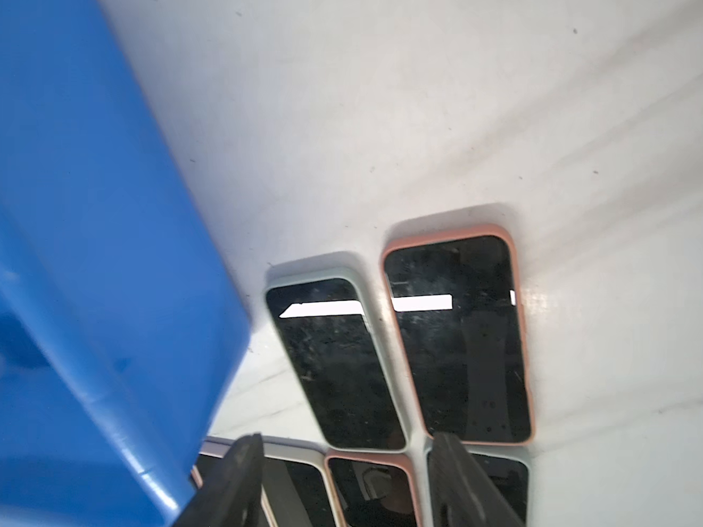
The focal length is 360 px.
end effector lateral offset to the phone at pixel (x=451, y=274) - Right by 2.2in
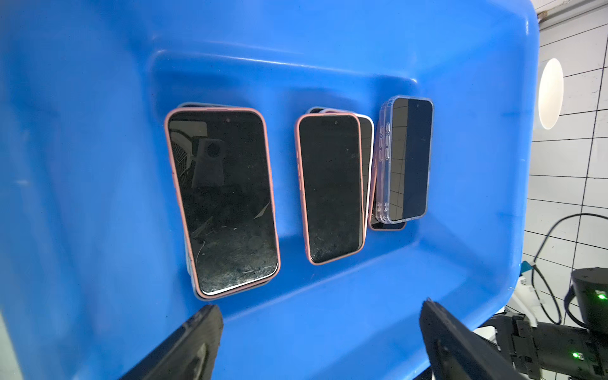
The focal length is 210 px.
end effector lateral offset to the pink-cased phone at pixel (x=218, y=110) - Left by 2.8in
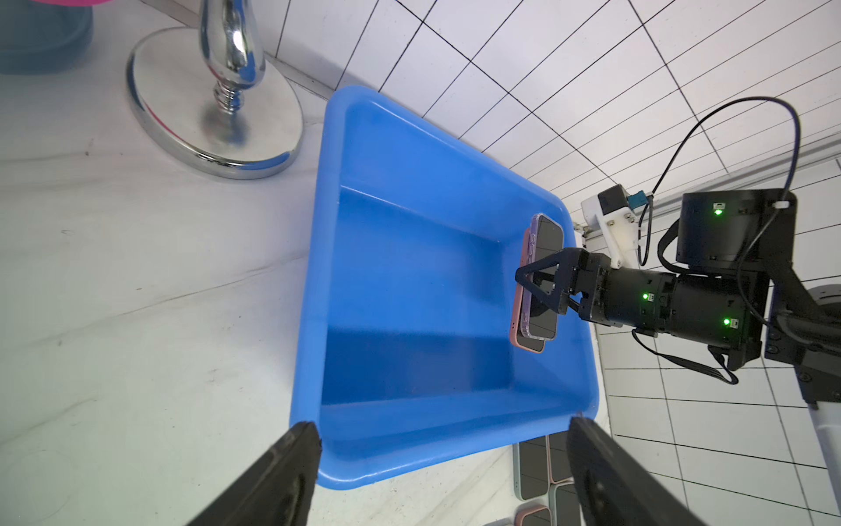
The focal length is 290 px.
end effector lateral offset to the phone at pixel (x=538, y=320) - Right by 4.7in
